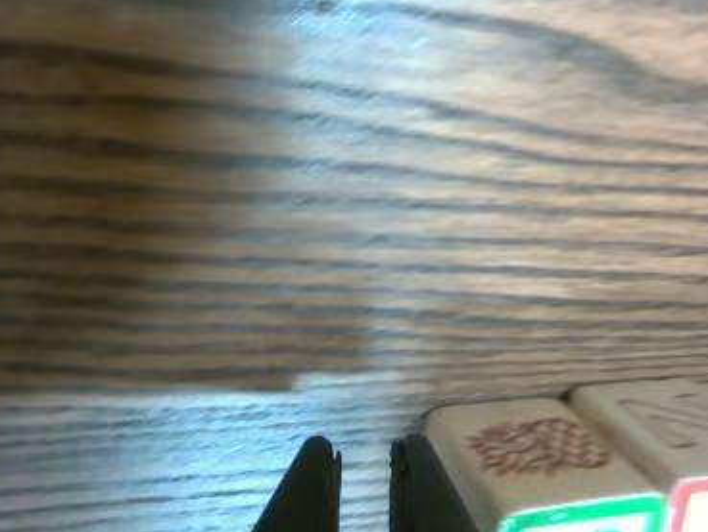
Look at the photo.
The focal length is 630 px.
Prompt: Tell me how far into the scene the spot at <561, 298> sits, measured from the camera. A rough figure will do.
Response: Approx. 12 cm.

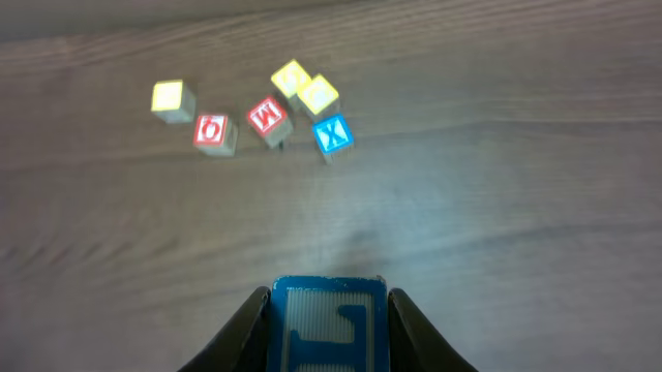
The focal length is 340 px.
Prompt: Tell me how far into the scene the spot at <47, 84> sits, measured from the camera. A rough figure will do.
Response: Approx. 39 cm.

